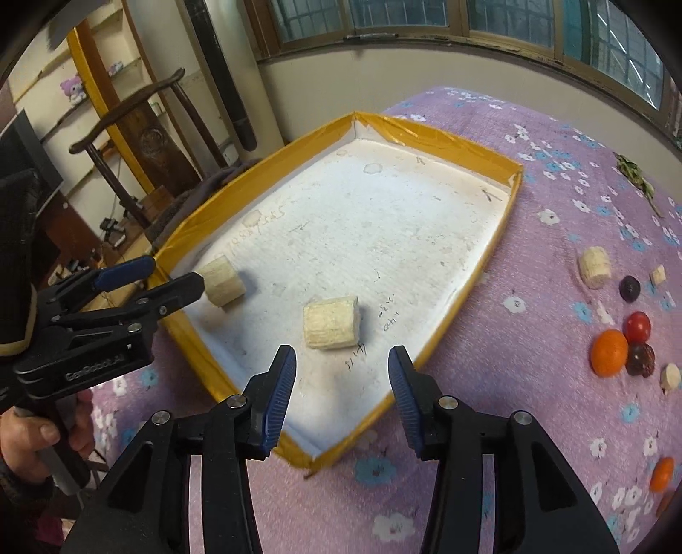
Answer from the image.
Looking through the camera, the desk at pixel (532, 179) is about 9.4 in away.
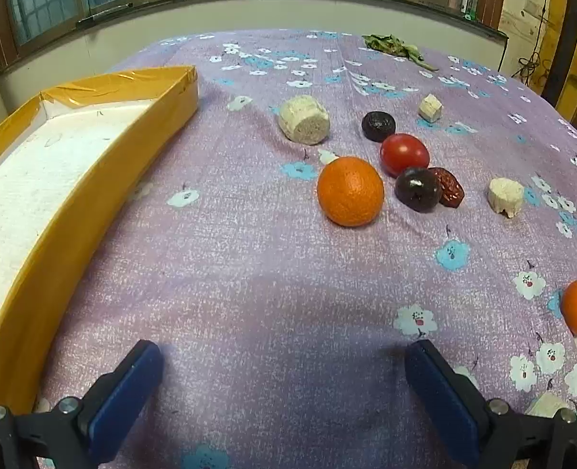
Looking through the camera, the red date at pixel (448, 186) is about 6.2 in away.
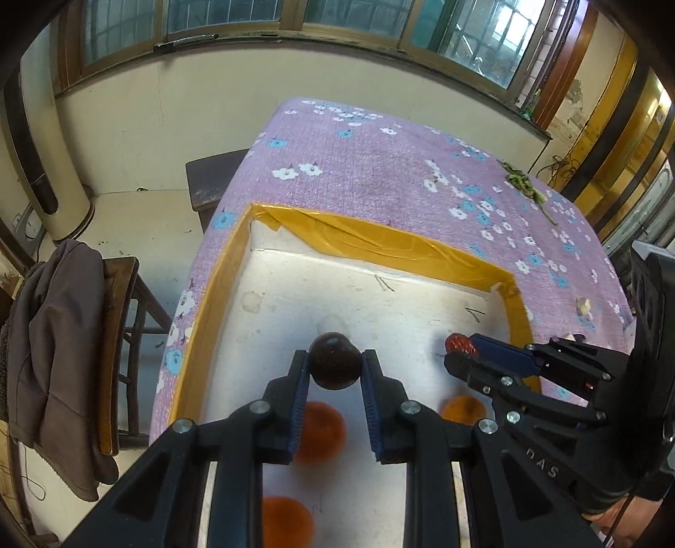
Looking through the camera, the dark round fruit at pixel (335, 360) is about 4.5 in away.
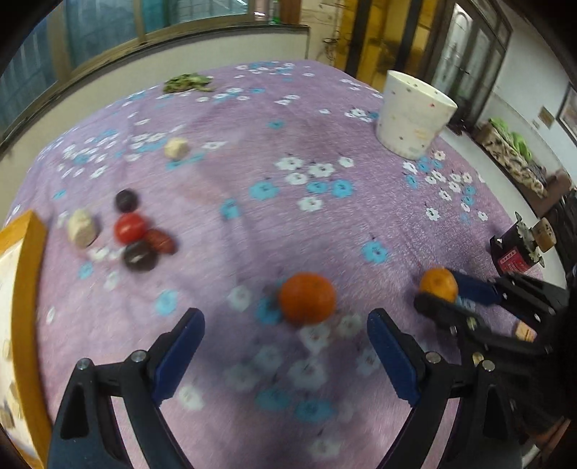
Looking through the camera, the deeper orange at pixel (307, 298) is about 5.0 in away.
